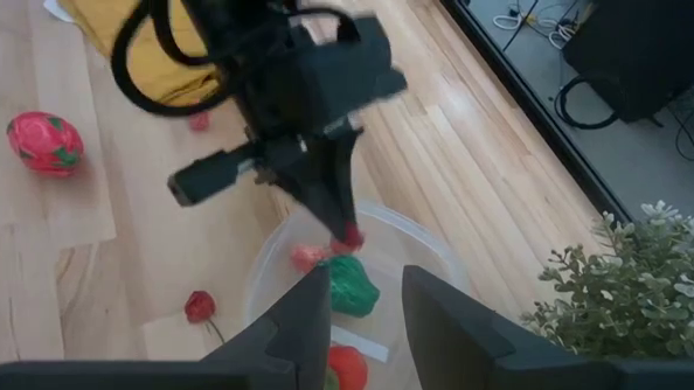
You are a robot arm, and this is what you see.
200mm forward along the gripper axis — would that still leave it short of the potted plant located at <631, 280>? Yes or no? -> no
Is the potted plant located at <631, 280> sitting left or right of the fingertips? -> right
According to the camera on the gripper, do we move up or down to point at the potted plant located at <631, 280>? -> down
